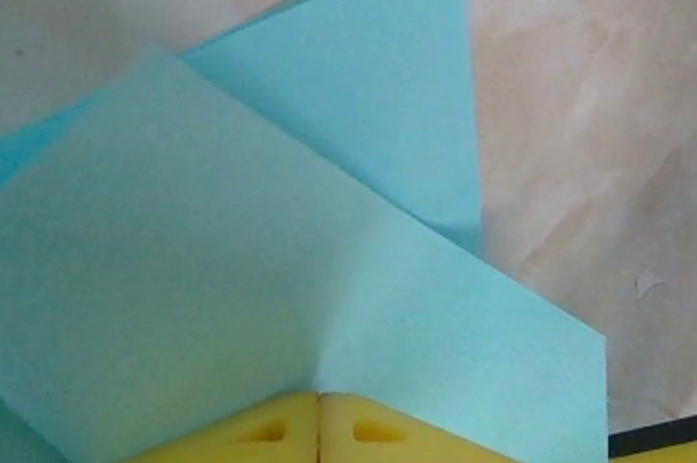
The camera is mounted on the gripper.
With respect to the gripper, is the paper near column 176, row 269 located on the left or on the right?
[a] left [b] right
a

